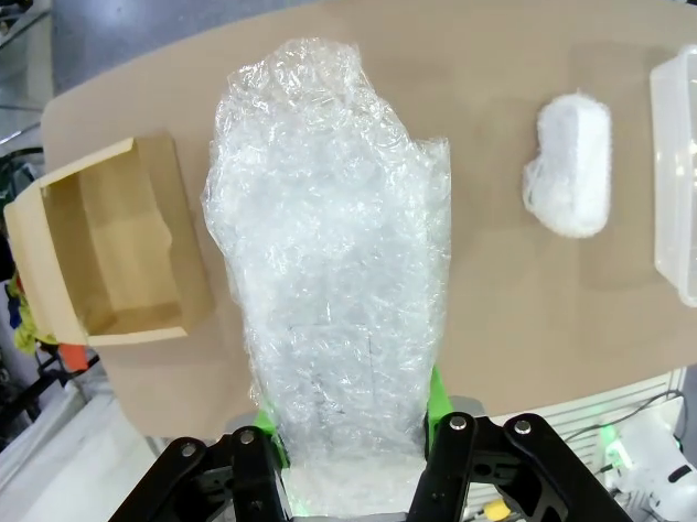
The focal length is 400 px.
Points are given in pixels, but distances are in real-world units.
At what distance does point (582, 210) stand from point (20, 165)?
1969 millimetres

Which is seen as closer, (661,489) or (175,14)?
(661,489)

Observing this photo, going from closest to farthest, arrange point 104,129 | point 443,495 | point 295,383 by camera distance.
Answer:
point 443,495
point 295,383
point 104,129

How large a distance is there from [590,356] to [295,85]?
0.589m

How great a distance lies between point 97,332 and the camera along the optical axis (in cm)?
48.8

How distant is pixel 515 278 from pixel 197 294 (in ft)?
1.347

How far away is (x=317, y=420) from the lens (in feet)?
0.366

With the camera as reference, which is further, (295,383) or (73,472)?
(73,472)

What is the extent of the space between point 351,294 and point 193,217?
458 mm

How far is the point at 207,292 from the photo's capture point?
51.7 cm

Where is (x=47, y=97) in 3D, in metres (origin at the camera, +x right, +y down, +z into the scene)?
(-1.362, -0.749, 1.340)

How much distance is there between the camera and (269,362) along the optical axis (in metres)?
0.105

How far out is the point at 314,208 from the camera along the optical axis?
9.2cm

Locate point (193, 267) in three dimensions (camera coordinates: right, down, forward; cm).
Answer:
(-20.0, 0.7, 49.1)

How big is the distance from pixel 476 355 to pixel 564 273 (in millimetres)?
163

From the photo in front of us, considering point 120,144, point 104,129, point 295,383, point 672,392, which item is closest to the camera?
point 295,383

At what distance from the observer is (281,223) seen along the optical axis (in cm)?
9.4

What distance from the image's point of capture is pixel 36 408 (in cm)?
169.5

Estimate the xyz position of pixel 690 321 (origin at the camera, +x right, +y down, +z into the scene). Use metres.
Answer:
(0.558, 0.095, 0.475)

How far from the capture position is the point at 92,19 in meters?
1.241

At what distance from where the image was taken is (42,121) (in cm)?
48.0

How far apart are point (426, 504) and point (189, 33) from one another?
5.232 ft

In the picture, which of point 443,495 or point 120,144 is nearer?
point 443,495
